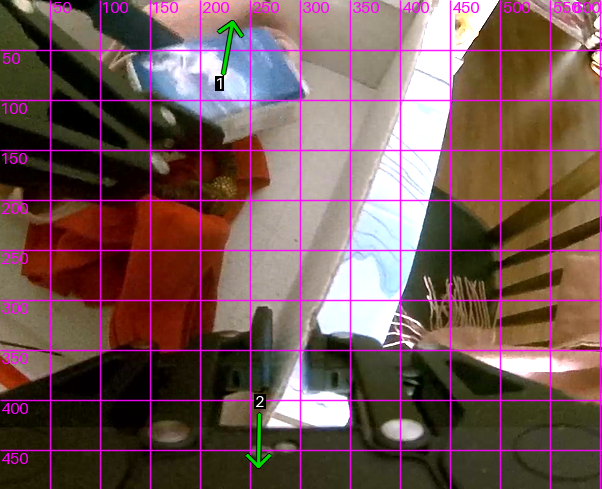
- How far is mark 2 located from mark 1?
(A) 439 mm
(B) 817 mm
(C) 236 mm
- C
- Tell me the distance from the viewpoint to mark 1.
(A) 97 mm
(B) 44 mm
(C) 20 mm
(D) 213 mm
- D
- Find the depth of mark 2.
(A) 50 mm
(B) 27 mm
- A
